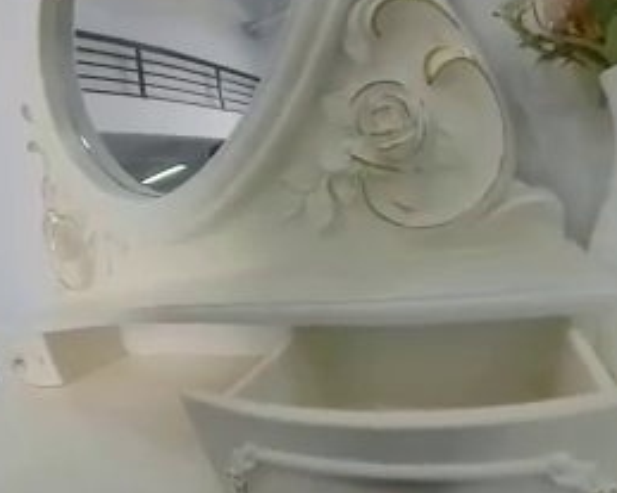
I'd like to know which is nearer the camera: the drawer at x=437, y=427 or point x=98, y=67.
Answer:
the drawer at x=437, y=427
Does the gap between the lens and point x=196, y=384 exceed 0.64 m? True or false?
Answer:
false
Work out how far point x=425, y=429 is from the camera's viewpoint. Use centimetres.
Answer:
9.0 cm
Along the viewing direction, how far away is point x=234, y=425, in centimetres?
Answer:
12.1 cm
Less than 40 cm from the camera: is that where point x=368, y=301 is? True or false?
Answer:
true
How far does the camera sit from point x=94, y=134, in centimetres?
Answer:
51.8 cm
